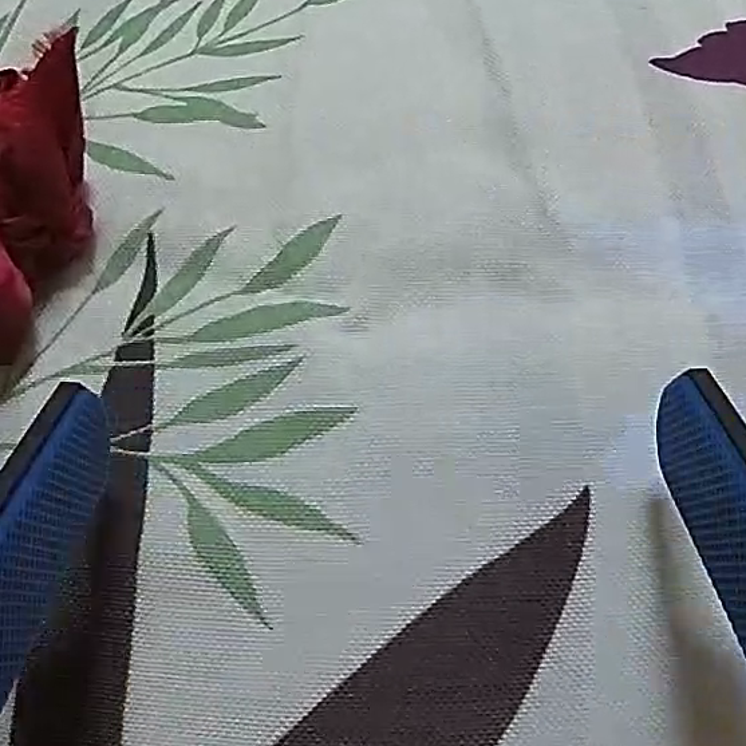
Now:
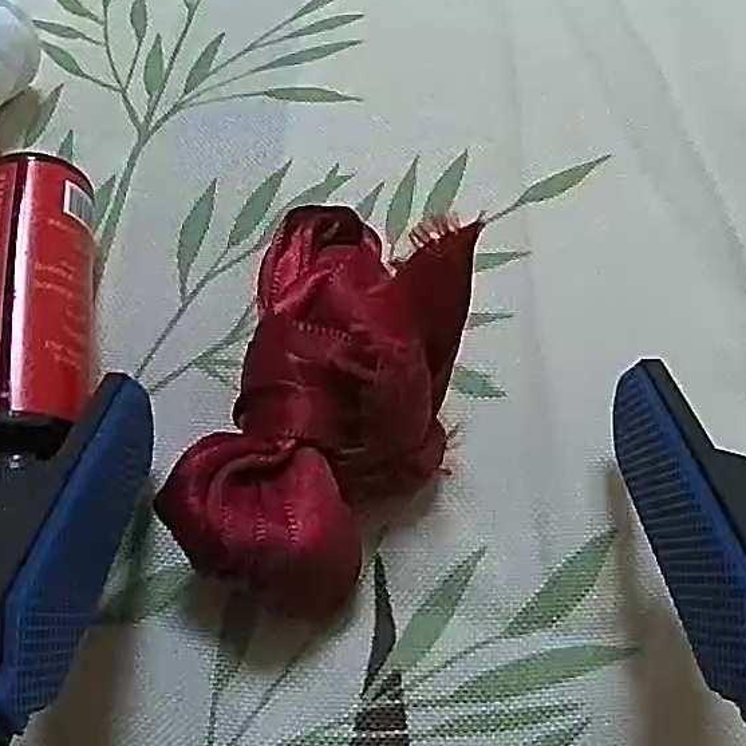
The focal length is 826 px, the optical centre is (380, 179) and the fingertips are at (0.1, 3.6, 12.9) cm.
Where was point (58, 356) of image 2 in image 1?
out of view
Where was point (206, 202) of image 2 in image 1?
[70, 24]
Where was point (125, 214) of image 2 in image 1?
[10, 38]
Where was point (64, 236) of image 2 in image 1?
out of view
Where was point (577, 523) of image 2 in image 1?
[307, 214]
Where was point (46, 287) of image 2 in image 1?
out of view
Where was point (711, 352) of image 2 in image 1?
[446, 109]
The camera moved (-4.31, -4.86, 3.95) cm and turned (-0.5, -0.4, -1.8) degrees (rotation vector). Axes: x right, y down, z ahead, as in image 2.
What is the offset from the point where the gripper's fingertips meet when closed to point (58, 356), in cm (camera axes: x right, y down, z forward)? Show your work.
Same point in image 1: out of view, so can't triangulate
Depth by eye ≈ 11.8 cm
Right of the camera ≈ -5.0 cm
Down from the camera ≈ 2.7 cm
Offset = (right, down, depth) − fingertips = (-5.0, 2.7, 11.8) − (0.1, 3.6, 12.9) = (-5.1, -0.9, -1.1) cm
Between the fingers? no
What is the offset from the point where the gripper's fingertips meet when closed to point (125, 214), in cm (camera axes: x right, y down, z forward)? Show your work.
Same point in image 1: (10, 38)
Lens distortion: too large to triangulate
Depth by eye ≈ 15.7 cm
Right of the camera ≈ -5.0 cm
Down from the camera ≈ 0.7 cm
Offset = (right, down, depth) − fingertips = (-5.0, 0.7, 15.7) − (0.1, 3.6, 12.9) = (-5.1, -2.9, 2.8) cm
Between the fingers? no
